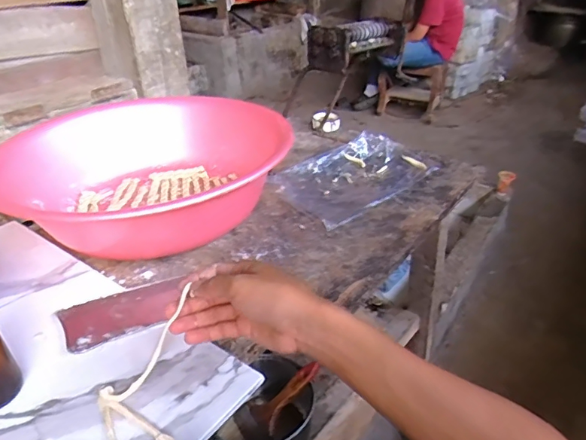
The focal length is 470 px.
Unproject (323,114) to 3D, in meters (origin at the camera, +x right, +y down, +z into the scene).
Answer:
(0.067, -0.225, 0.996)

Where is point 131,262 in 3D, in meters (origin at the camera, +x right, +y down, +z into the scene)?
(-0.215, 0.057, 0.641)

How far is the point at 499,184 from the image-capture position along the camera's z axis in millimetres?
2017

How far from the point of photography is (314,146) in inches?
37.73

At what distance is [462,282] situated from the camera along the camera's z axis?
1.599 m

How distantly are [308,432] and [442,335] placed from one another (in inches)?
38.37

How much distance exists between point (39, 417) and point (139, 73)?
172.7 cm

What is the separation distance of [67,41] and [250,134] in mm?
1489

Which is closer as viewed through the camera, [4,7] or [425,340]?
[425,340]

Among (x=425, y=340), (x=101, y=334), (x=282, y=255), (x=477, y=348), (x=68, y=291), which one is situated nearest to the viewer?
(x=101, y=334)

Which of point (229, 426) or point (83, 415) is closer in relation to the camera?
point (83, 415)

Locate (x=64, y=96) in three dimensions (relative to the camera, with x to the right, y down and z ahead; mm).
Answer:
(-506, -275, 1076)

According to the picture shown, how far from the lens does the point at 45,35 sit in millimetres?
1814

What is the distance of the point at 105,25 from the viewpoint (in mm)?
1928

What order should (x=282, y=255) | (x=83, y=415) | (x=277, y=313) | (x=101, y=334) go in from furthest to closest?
(x=282, y=255) → (x=101, y=334) → (x=83, y=415) → (x=277, y=313)

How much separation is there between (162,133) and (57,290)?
1.201ft

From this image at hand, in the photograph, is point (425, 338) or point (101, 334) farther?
point (425, 338)

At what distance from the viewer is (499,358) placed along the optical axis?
1598 millimetres

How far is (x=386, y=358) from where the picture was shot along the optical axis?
36.3cm

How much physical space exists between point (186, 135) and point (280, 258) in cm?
34.5

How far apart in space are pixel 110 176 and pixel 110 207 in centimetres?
8.9

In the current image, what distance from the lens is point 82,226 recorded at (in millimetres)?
596

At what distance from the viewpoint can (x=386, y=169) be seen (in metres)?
0.858
